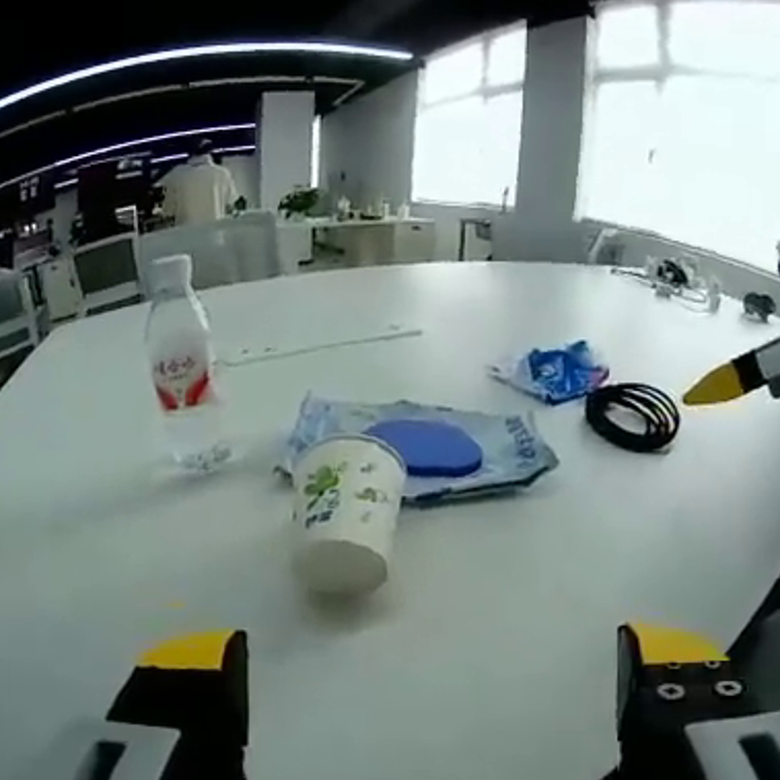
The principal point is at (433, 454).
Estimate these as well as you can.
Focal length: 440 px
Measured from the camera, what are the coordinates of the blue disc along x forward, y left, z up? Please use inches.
14.0, 0.2, -0.2

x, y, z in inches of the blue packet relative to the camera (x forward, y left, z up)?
19.8, -5.8, 3.3

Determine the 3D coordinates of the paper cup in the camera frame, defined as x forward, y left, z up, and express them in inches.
8.7, 1.8, -1.5

